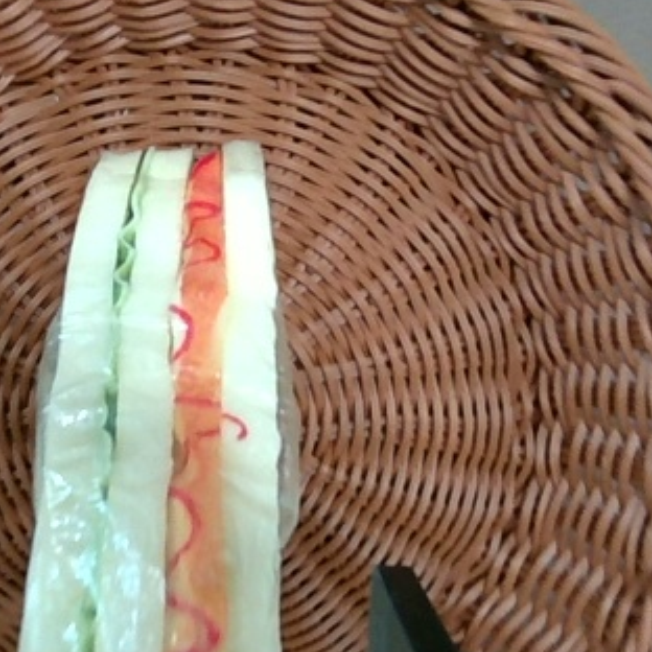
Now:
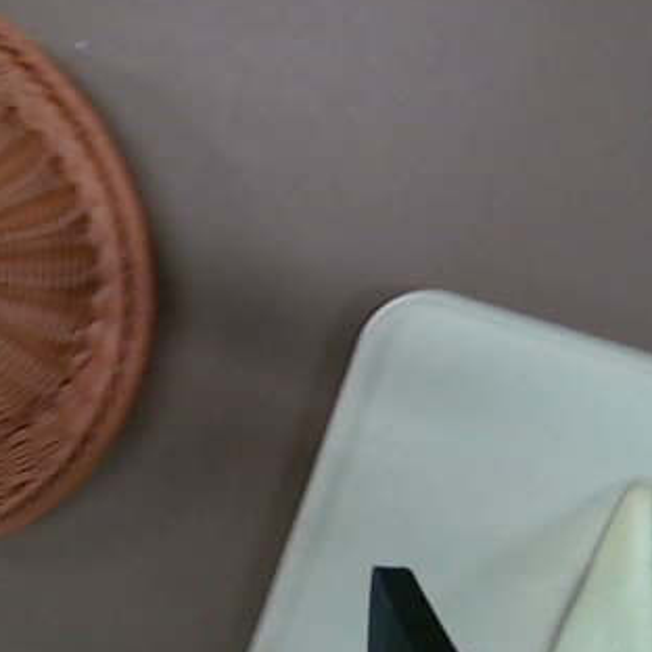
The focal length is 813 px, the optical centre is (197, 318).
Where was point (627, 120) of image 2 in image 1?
out of view
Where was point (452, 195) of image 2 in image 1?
out of view
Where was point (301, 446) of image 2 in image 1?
out of view
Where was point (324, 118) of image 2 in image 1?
out of view
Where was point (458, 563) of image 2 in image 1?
out of view
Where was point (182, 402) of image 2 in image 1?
out of view
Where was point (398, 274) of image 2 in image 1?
out of view
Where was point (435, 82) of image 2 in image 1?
out of view
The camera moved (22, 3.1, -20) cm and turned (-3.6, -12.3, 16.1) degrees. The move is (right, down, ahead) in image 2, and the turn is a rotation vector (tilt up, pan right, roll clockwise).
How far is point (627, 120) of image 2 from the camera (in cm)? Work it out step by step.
Match in image 1: out of view, so can't triangulate
Depth by eye ≈ 39.8 cm
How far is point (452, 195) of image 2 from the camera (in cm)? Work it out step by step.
Match in image 1: out of view, so can't triangulate
Depth by eye ≈ 41.6 cm
